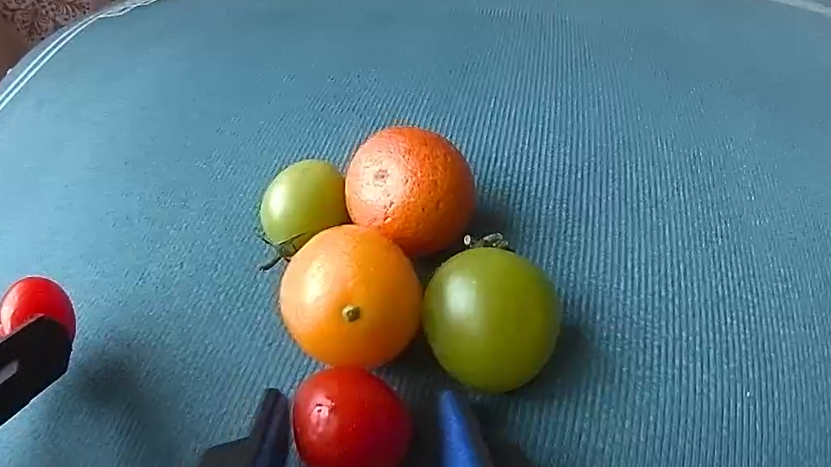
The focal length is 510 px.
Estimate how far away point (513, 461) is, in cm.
8.8
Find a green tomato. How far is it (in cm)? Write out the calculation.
Pixel: (492, 305)
Edge pixels: (426, 288), (552, 351)
Apparent span = sqrt((552 - 426)^2 + (351 - 288)^2) = 141 px
Real span: about 3.3 cm
Distance from the camera = focal length * real span / apparent span = 510 * 3.3 / 141 = 11.9 cm
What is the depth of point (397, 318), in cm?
11.4
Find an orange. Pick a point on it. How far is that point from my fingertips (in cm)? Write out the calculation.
Where the fingertips would meet: at (369, 412), depth: about 12.9 cm
Orange: at (348, 298), depth: about 11.2 cm
Forward = object depth - fingertip depth = 11.2 - 12.9 = -1.7 cm
Right of the fingertips: about -0.5 cm
Down from the fingertips: about -3.1 cm
Straight-line distance = sqrt(forward^2 + right^2 + down^2) = sqrt((-1.7)^2 + (-0.5)^2 + (-3.1)^2) = 3.6 cm
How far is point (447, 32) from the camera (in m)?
0.250
